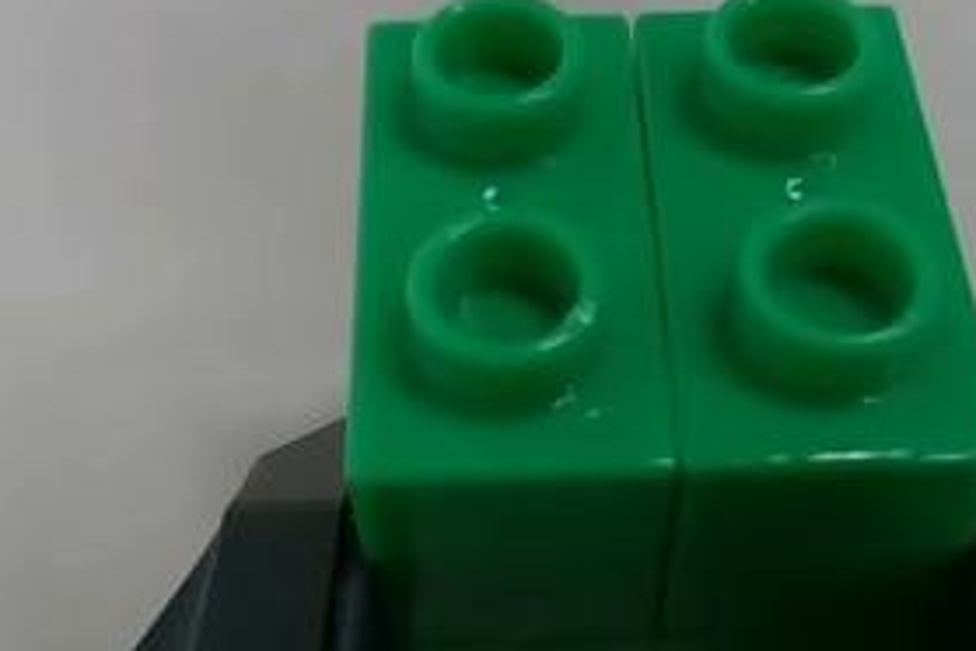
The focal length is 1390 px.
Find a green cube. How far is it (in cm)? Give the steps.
Position in the image: (512, 463)
Opposite edges: (355, 322), (659, 322)
Size in the image = 659 - 355 = 304 px
Physical size ≈ 1.6 cm
Depth = focal length · physical size / size in the image = 1390 · 1.6 / 304 = 7.3 cm
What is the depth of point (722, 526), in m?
0.07
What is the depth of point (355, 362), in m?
0.07
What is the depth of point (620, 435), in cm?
7.0
